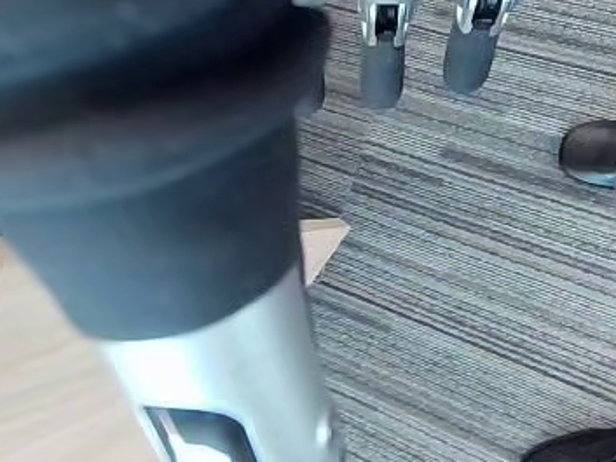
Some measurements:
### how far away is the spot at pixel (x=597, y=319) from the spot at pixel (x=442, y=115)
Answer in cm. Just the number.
26.7

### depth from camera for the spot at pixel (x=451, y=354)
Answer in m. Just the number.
0.587

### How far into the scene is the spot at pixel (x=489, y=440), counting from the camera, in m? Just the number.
0.577

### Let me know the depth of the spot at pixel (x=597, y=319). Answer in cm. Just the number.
53.3

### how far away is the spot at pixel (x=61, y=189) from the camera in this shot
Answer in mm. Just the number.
42

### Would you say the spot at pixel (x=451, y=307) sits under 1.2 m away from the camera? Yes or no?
yes

